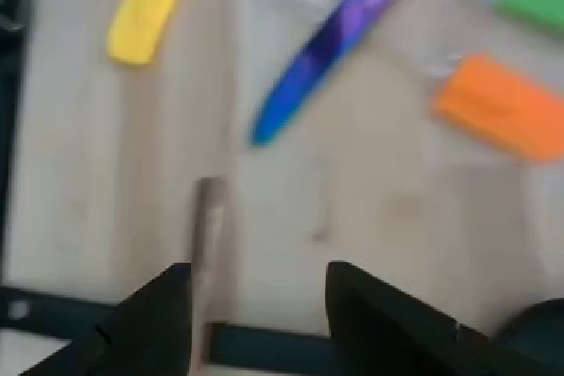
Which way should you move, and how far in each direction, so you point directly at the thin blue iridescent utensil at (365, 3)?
Right 6.1cm, then up 6.3cm
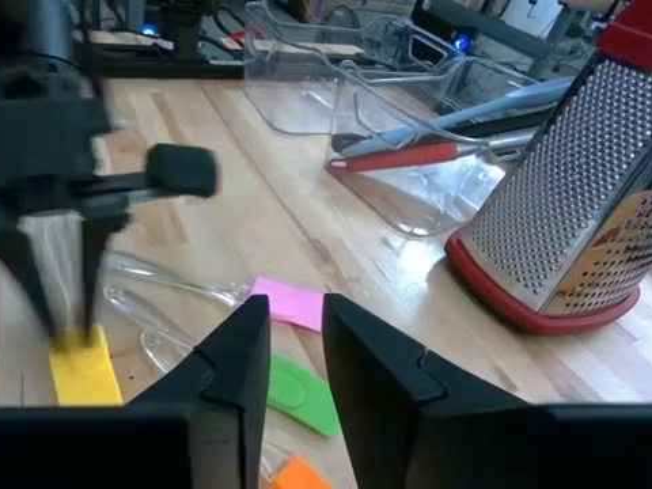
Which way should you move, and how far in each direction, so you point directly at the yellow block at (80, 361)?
Left 11.4cm, then down 9.4cm
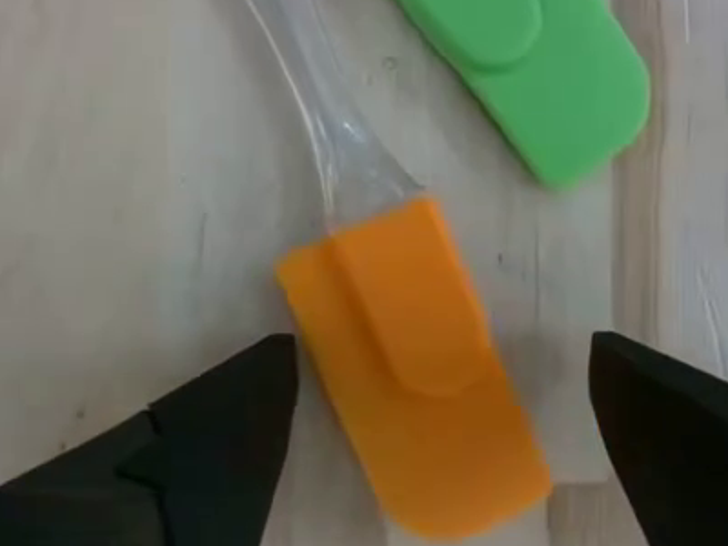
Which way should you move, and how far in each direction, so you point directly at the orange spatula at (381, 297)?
Left 1.4cm, then up 1.3cm
